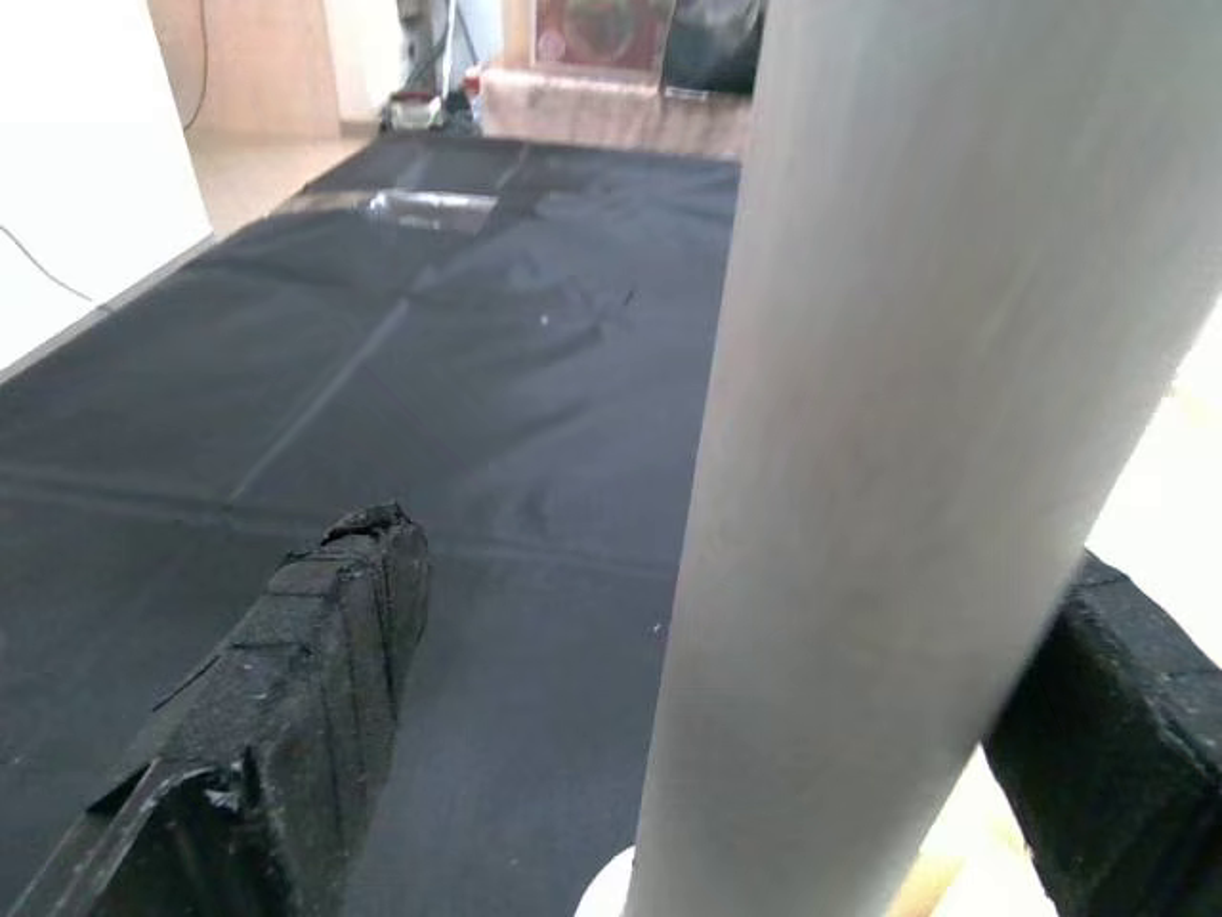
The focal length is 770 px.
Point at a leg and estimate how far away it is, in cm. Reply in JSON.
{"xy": [898, 383], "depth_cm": 5.6}
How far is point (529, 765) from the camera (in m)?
0.255
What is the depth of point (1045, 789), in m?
0.075
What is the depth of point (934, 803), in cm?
8.0
